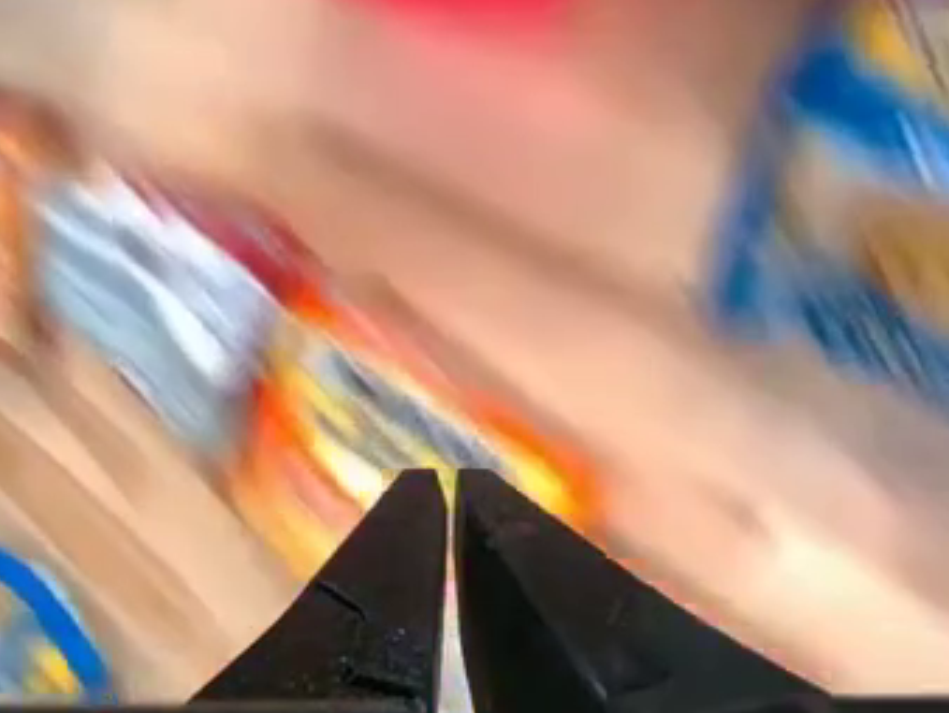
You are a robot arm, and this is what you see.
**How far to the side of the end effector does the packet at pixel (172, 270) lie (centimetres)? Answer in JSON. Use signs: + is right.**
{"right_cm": -8.9}

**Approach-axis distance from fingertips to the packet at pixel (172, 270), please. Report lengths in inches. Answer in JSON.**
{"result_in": 9.5}

